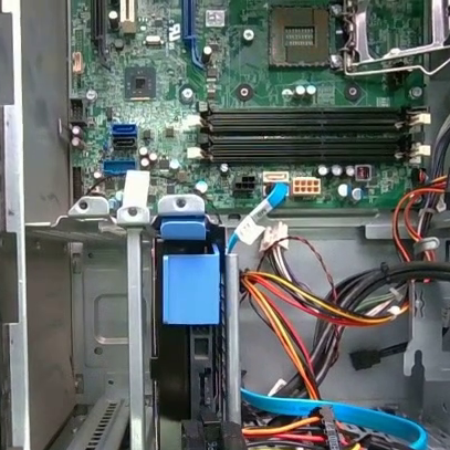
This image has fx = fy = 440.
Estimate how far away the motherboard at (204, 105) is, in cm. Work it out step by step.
Physical span ≈ 24.2 cm
Edge pixels: (71, 105), (422, 105)
Apparent span = 422 − 71 = 351 px
Distance = focal length × physical span ÷ apparent span = 440 × 24.2 ÷ 351 = 30.3 cm
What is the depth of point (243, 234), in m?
0.255
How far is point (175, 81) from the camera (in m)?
0.301
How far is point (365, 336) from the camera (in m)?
0.321
